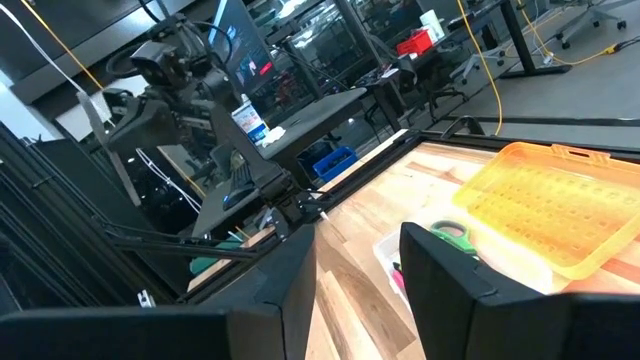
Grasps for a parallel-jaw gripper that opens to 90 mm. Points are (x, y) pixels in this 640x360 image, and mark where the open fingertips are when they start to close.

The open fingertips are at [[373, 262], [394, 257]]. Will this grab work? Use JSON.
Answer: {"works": true}

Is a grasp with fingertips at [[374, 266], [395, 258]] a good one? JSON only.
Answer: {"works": true}

